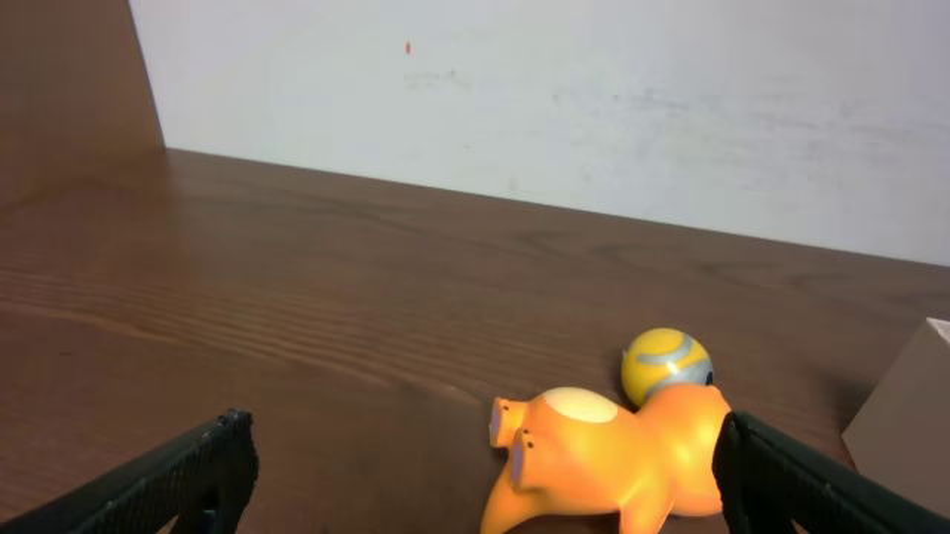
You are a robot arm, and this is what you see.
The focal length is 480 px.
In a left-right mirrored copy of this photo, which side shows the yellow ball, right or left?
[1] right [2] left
2
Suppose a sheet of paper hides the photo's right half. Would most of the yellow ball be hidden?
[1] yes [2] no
1
